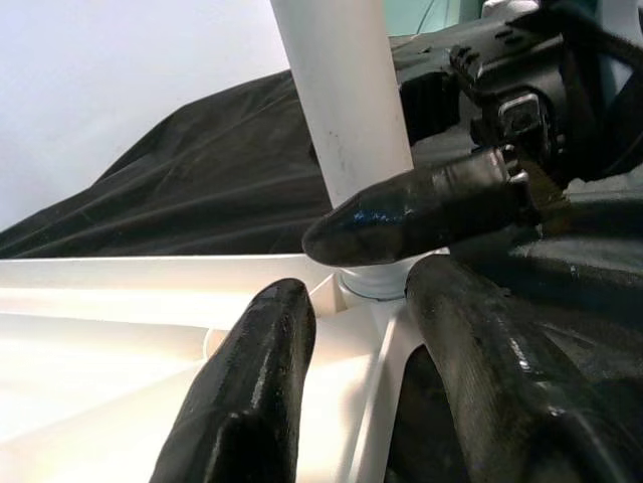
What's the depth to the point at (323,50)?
About 4.9 inches
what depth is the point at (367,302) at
About 6.4 inches
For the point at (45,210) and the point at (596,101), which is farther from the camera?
The point at (45,210)
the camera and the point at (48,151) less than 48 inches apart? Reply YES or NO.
YES
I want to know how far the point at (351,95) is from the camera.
About 5.1 inches
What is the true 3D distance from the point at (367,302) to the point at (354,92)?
About 3.2 inches
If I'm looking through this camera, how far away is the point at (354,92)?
About 5.1 inches
